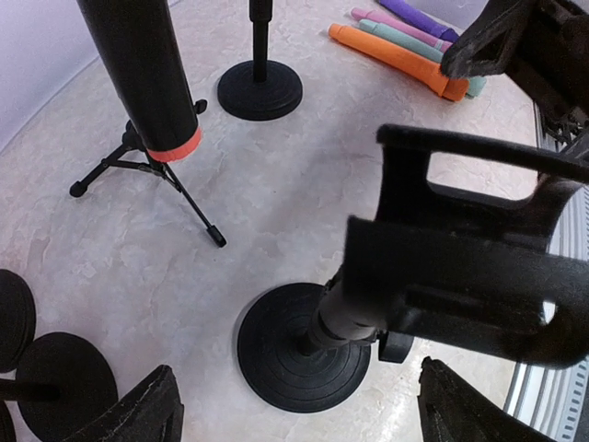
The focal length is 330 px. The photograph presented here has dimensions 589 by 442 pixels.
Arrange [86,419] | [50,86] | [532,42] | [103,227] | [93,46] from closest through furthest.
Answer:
1. [532,42]
2. [86,419]
3. [103,227]
4. [50,86]
5. [93,46]

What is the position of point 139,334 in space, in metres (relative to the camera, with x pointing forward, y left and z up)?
(0.256, 0.139, -0.101)

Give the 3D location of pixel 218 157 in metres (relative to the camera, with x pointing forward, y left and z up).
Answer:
(0.347, 0.084, 0.070)

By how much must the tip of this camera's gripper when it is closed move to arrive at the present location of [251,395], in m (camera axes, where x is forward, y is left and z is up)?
(0.149, 0.038, -0.094)

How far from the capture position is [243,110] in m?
0.368

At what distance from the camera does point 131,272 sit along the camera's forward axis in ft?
0.922

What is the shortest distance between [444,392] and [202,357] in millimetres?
227

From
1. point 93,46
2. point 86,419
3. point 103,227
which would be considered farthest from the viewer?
point 93,46

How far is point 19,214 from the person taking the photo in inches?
11.57

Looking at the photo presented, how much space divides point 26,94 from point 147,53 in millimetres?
450

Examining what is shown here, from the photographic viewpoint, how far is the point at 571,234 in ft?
1.123

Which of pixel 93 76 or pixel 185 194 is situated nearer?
pixel 185 194

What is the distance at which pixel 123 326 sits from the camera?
258mm

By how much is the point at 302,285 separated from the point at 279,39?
0.394 meters

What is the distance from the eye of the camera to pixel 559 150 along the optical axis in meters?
0.421

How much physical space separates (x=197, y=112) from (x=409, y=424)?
1.317 feet

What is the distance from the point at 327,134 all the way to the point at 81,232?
0.298m

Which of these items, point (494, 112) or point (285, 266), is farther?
point (494, 112)

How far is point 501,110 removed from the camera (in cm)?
44.2

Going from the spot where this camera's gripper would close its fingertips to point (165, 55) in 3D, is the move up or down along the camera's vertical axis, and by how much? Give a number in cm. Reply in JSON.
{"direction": "up", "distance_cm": 12.1}

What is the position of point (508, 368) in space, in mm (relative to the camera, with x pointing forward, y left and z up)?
(263, -221, -152)

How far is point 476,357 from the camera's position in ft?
0.880

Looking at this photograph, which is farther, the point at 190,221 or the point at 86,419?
the point at 190,221

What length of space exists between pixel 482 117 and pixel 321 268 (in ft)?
1.170

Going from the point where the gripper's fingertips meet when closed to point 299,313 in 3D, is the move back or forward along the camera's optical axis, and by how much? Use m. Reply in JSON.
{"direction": "forward", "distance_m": 0.172}

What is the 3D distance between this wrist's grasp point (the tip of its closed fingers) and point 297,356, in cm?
16.7

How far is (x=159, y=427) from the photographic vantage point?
7.7cm
